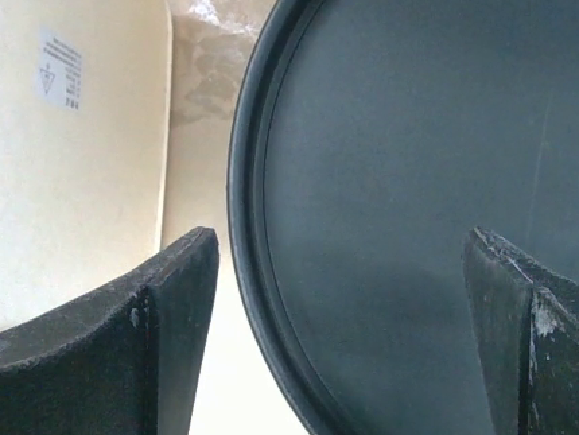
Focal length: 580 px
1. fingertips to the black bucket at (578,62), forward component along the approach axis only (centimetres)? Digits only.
6.4
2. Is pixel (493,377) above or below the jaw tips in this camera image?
below
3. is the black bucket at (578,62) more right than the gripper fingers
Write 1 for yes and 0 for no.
1
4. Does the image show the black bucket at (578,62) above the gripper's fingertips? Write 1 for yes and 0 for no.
1
